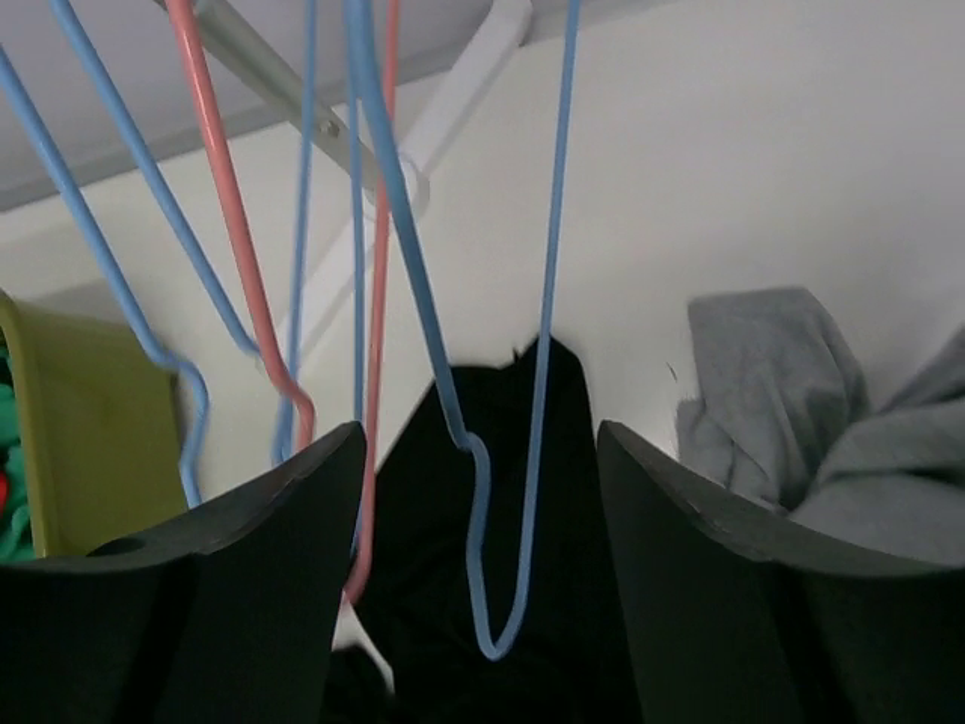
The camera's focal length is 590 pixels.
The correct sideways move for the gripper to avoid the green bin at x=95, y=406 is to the right.
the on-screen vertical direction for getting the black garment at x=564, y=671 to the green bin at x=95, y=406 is up
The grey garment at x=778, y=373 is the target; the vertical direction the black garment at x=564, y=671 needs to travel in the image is up.
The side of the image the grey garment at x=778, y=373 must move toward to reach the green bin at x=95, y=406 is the left.
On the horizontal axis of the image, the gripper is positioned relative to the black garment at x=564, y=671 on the left.
